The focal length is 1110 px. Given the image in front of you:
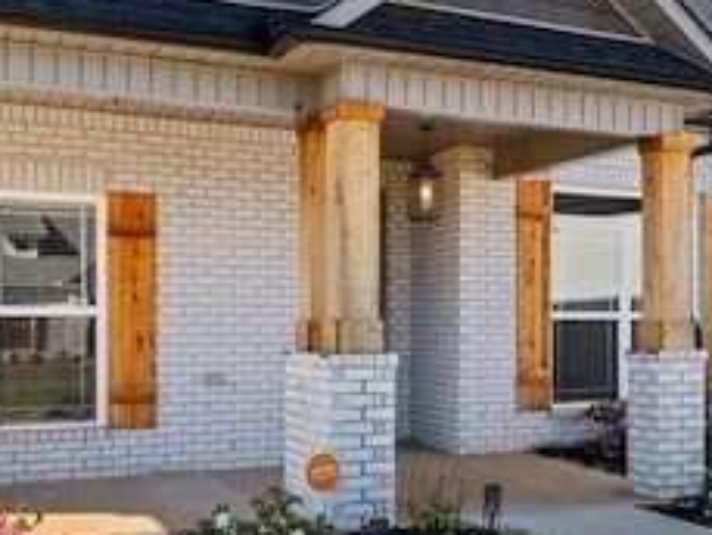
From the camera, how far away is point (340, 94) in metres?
7.55

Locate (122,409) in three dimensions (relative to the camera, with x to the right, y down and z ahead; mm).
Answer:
(-1929, 1208, 10188)

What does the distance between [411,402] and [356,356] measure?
185 inches

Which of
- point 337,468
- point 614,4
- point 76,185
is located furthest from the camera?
point 76,185

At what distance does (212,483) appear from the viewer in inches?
383

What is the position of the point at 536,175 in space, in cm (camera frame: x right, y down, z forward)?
(188, -96, 1145)

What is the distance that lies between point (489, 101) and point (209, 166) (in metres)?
3.39

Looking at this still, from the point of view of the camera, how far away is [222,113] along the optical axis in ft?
28.3

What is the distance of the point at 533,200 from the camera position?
11.5m

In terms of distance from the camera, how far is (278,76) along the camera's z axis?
8213mm

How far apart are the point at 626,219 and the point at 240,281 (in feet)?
14.4

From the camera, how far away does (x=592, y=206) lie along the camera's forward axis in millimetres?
12139

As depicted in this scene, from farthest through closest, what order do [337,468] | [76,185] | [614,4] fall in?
1. [76,185]
2. [614,4]
3. [337,468]

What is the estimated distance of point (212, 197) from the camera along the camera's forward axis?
414 inches

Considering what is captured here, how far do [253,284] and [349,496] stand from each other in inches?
140

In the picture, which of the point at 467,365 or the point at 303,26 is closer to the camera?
the point at 303,26

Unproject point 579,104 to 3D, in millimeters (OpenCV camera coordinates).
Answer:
(1697, -1246, 8291)

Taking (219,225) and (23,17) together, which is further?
(219,225)

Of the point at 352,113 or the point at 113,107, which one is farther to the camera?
the point at 113,107

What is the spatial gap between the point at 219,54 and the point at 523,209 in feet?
14.8

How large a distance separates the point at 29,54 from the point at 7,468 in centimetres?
387

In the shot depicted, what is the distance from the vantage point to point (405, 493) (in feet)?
29.8

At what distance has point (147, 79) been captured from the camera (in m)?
7.97
